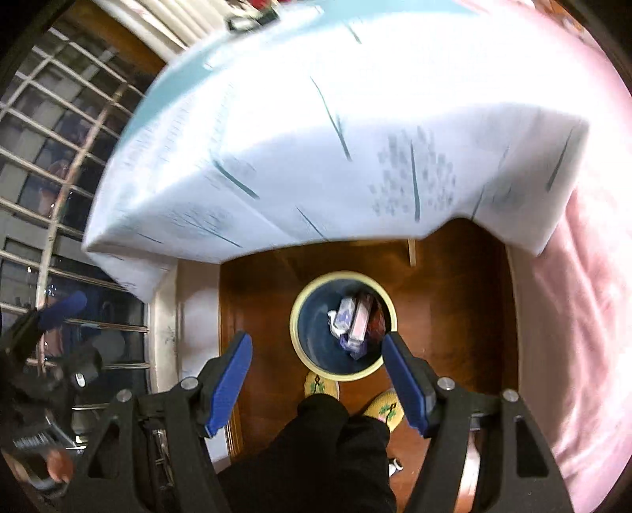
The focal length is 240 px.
I'd like the distance from the camera to point <432, 306>.
Answer: 661 millimeters
Is the bin at <312, 355> further back in the scene than point <198, 167>? (yes/no)
Answer: yes
Is the distance from the camera to point <207, 217> greater than the distance to point <377, 418>? (yes/no)
Answer: no
Going by depth from the camera, is point <318, 181> the nearer one relative to point <419, 221>? (yes/no)
Answer: yes
What's the distance from my viewpoint to point <502, 208>?
Answer: 211 millimeters
